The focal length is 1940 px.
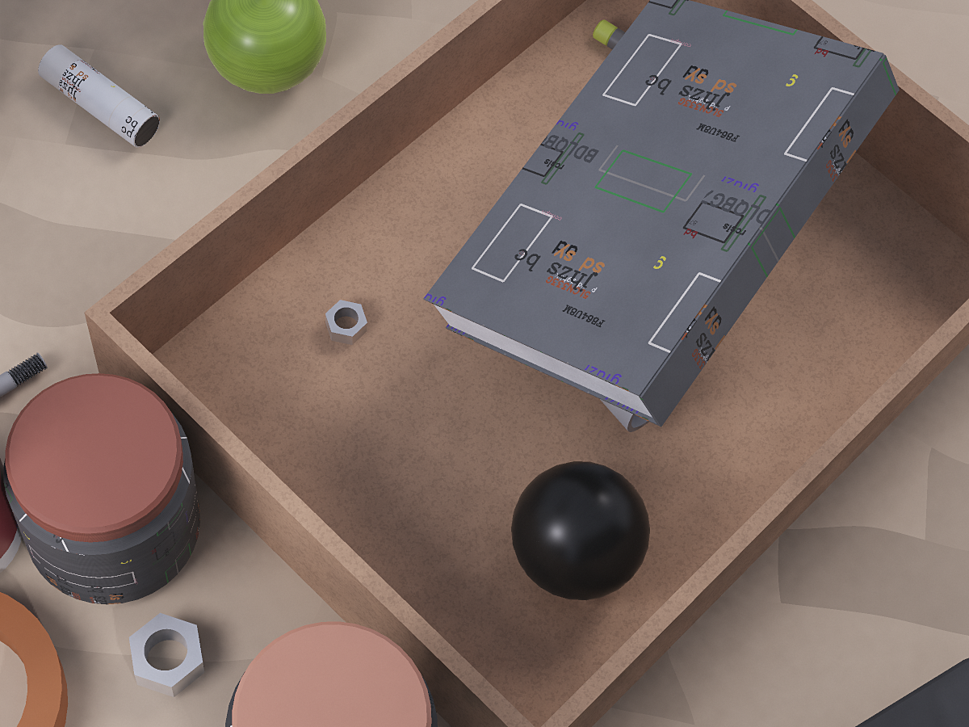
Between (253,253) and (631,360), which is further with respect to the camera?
(253,253)

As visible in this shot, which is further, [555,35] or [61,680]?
[555,35]

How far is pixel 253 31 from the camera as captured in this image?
3.347ft

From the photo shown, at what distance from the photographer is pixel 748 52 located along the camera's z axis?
94.3 cm

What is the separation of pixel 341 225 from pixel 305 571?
20.1 cm

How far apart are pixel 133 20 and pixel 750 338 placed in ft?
1.269

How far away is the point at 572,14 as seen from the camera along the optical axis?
110.6cm

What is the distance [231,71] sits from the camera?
1035 mm

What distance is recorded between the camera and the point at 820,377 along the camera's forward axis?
1.016 meters

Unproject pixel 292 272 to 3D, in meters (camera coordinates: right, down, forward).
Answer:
(-0.101, -0.048, 1.020)

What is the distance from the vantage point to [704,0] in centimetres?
109.0

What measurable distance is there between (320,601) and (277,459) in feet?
0.254

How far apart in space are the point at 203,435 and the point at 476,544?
14.9 centimetres

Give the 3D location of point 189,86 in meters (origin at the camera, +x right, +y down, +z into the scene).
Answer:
(-0.163, -0.153, 1.069)

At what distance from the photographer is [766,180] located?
89.4 cm

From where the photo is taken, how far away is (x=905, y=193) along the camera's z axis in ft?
3.510

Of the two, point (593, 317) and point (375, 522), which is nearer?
point (593, 317)
